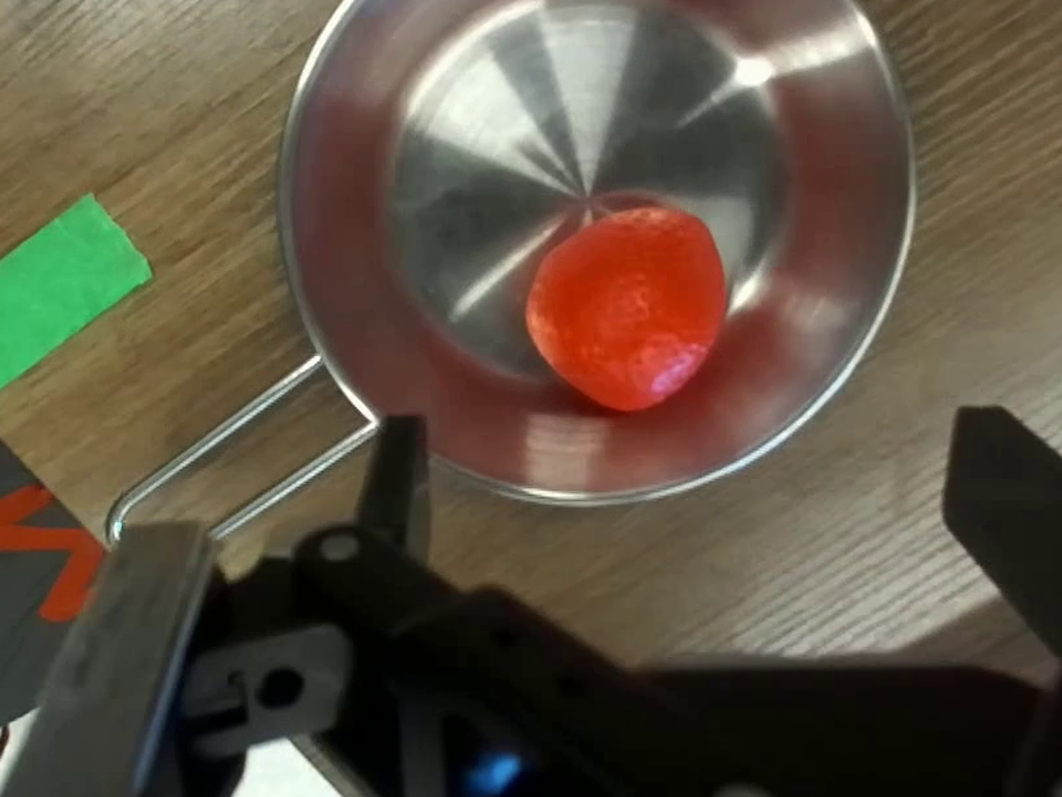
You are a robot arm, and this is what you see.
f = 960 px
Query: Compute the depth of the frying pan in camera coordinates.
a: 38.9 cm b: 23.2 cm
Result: b
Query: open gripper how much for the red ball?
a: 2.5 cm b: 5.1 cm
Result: b
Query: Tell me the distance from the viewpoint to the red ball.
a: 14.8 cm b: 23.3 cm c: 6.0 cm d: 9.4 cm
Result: b
